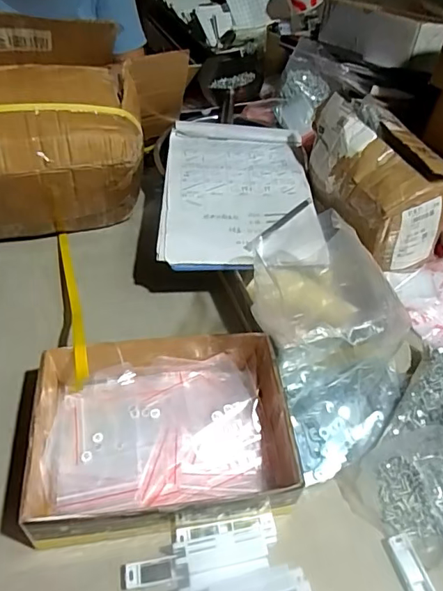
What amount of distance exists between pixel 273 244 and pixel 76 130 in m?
0.286

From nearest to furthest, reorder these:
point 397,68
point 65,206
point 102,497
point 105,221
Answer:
point 102,497, point 65,206, point 105,221, point 397,68

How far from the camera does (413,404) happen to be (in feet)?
1.808

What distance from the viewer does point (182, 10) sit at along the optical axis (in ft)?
4.260

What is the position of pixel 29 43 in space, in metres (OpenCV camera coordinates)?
(-0.235, -0.310, 0.594)

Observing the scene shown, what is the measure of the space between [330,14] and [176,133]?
464 mm

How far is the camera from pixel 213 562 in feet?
1.532

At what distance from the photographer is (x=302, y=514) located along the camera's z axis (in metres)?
0.529

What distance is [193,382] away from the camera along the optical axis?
57.7 cm

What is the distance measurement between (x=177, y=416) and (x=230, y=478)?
0.274 feet

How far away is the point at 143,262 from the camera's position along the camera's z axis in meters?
0.694

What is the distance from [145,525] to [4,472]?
0.161m

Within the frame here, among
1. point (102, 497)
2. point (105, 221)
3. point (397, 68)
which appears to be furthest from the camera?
point (397, 68)

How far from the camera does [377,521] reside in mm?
526

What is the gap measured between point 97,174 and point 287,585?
49.3 cm

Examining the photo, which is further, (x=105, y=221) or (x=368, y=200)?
(x=105, y=221)

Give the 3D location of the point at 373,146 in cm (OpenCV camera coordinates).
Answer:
(20.7, -20.3, 65.5)

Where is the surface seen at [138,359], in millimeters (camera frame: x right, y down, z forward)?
(-93, 70, 571)

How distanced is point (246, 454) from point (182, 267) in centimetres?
22.9

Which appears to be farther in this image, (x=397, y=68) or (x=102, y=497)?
(x=397, y=68)

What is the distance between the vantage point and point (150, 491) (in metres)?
0.505

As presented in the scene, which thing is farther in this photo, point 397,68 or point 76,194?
point 397,68

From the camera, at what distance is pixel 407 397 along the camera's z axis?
0.564 meters
